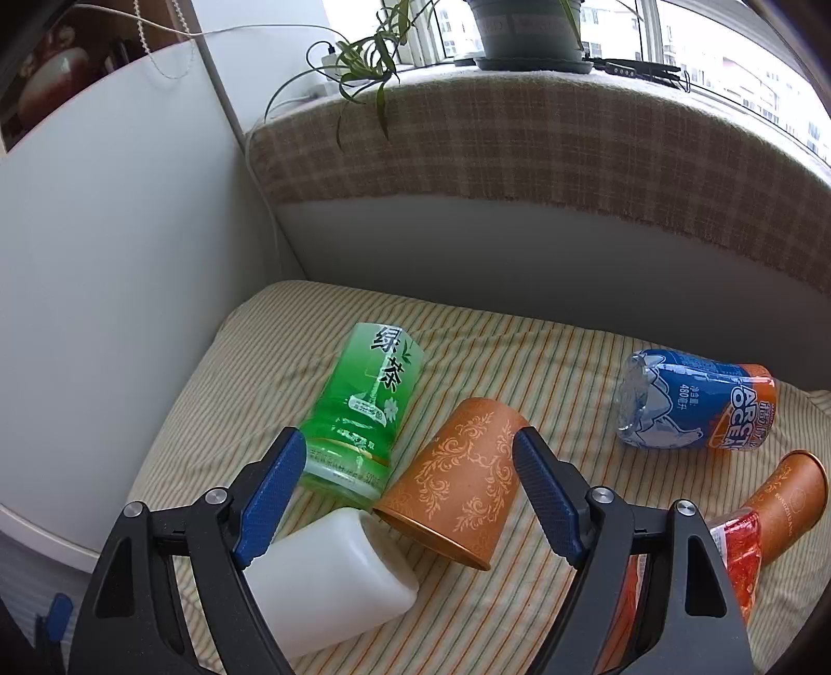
From this photo, how wide is the green bottle @ (353, 422), in centimeters? Number only. 5.4
depth from camera for the white cup @ (336, 580)
Report lengths in centimeters. Number only. 11.3
Work out which of the green bottle @ (353, 422) and the striped cushion @ (195, 450) is closer to the camera. green bottle
